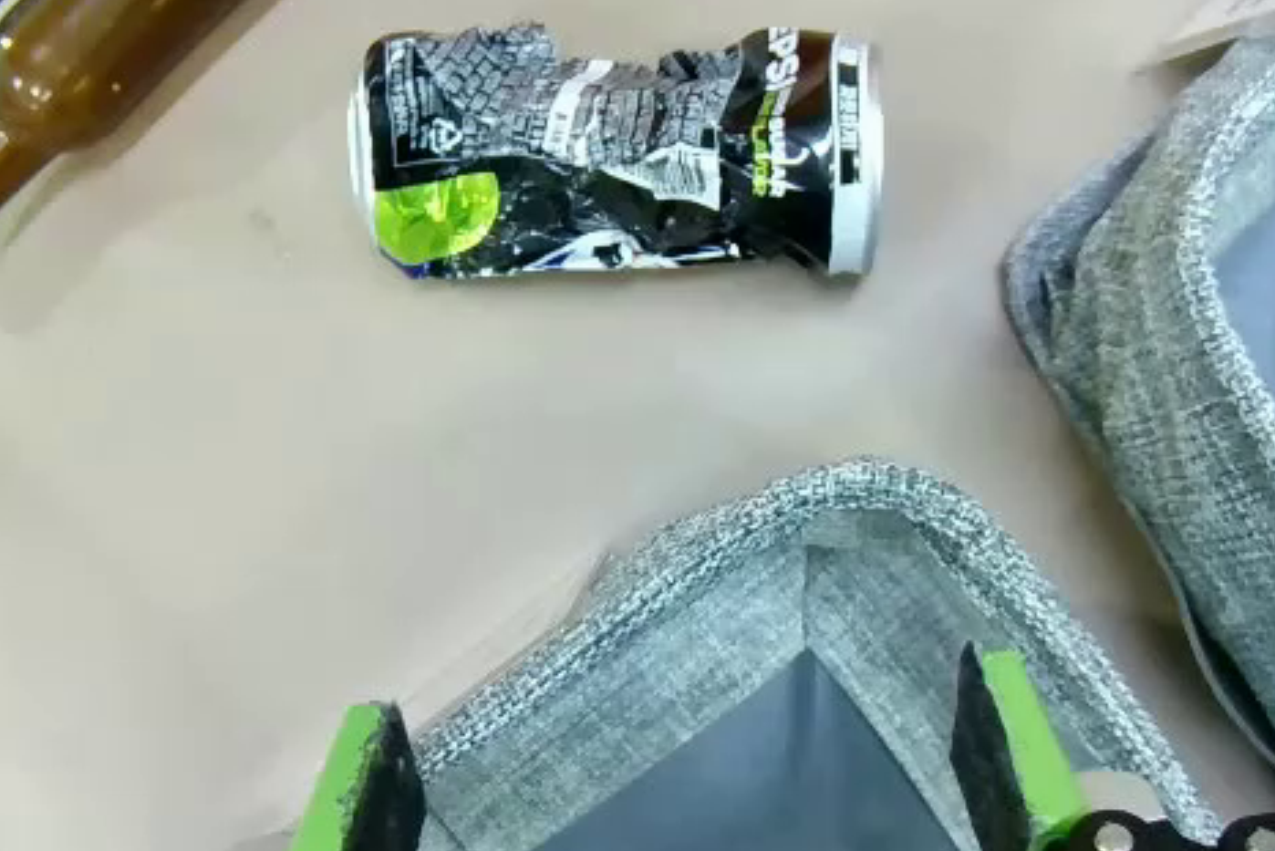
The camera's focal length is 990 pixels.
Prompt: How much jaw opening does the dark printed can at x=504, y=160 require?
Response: I'd put it at 5.0 centimeters.

